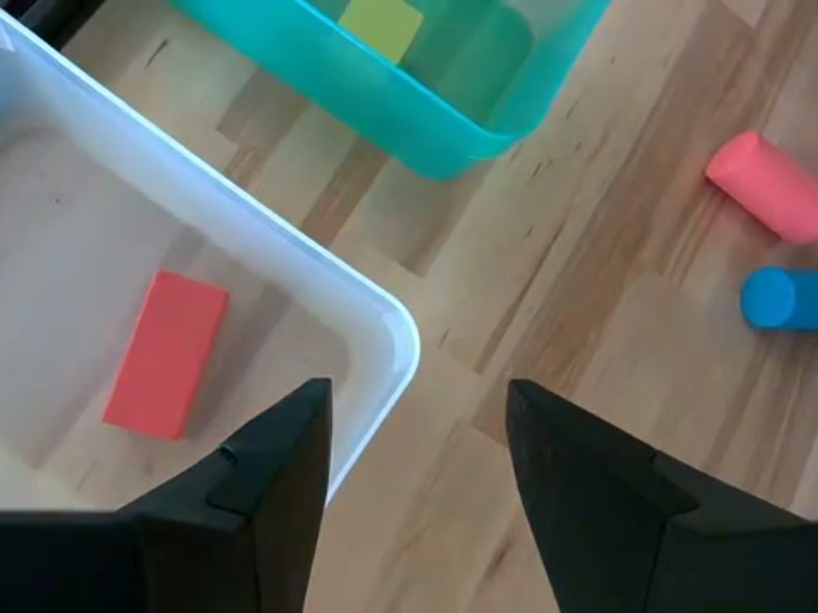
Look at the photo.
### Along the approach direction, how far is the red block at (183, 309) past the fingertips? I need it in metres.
0.101 metres.

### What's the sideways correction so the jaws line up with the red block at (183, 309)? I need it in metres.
Left: 0.085 metres.

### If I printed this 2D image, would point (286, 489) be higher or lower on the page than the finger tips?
Lower.

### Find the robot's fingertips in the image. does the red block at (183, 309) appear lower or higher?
Higher.

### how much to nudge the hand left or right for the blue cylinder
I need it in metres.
Right: 0.200 metres.

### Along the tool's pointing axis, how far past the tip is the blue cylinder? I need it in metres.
0.154 metres.

